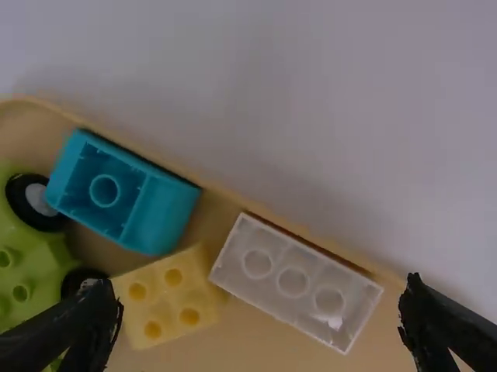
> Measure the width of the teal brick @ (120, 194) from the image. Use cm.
~3.4 centimetres
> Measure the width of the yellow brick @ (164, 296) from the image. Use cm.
~3.9 centimetres
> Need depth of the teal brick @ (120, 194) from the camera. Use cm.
~11.9 centimetres
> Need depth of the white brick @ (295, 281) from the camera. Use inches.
~4.9 inches
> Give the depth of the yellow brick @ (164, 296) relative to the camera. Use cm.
~12.0 centimetres
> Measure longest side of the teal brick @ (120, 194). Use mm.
~59 millimetres
